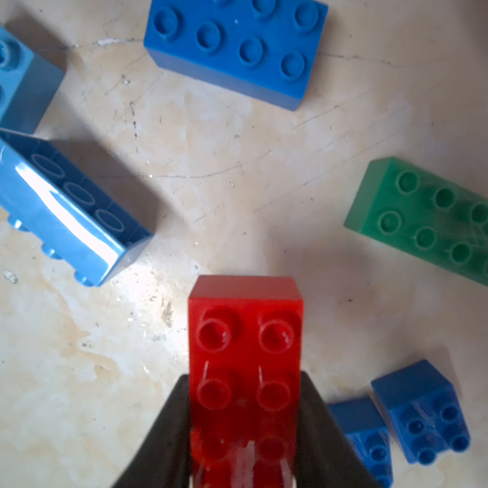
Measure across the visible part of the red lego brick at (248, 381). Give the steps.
Actual size ~ 3.1 cm
Opposite edges: (189, 381), (299, 381)
Apparent size = 299 - 189 = 110 px
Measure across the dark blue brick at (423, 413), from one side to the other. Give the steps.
Actual size ~ 3.0 cm
Opposite edges: (393, 426), (457, 399)
Apparent size = sqrt((457 - 393)**2 + (426 - 399)**2) = 69 px
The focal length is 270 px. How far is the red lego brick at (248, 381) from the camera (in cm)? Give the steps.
Depth = focal length * actual size / apparent size = 270 * 3.1 / 110 = 7.6 cm
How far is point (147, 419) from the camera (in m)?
0.15
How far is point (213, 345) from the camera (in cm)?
7.5
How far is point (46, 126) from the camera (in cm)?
12.7
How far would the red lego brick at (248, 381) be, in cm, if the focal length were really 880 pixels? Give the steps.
Depth = focal length * actual size / apparent size = 880 * 3.1 / 110 = 24.8 cm
